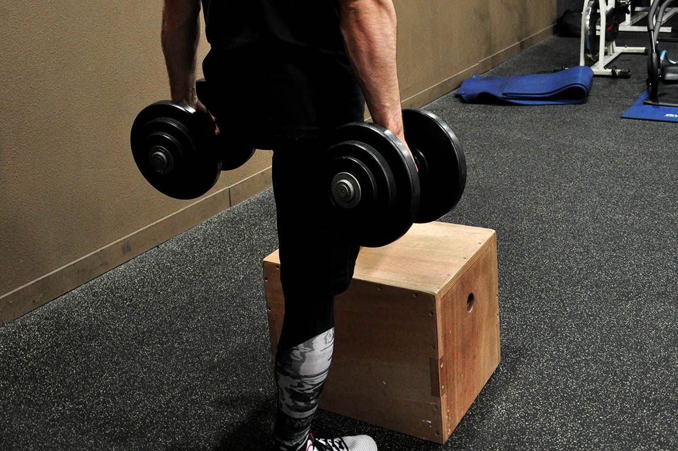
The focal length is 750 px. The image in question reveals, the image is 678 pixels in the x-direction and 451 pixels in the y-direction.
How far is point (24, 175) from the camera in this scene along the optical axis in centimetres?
222

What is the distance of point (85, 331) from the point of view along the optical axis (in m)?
2.15

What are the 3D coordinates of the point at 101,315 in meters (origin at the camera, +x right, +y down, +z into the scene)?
(-0.71, 0.27, 2.24)

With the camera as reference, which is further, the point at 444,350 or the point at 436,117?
the point at 444,350

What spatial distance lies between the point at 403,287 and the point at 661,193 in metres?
1.71

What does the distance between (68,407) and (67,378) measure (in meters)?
0.14

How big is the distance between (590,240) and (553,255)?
174 millimetres

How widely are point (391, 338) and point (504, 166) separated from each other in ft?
5.98

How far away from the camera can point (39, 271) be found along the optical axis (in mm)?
2299

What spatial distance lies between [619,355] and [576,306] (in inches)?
10.1

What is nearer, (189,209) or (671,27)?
(189,209)

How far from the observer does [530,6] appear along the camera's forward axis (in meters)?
5.52

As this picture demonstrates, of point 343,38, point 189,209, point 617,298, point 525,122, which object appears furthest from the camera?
point 525,122

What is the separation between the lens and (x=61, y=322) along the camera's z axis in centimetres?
221

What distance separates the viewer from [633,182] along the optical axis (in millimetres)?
2928

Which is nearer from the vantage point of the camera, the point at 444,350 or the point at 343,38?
the point at 343,38

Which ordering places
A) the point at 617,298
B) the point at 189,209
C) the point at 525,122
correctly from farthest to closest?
the point at 525,122
the point at 189,209
the point at 617,298

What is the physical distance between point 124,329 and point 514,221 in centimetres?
137

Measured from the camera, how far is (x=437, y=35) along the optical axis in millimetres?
4324

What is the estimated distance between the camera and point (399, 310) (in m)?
1.54

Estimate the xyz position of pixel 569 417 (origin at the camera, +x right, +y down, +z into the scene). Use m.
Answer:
(0.50, 0.42, 1.63)

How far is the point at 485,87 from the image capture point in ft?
14.0

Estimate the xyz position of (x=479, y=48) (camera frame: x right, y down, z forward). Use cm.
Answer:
(91, -114, 484)
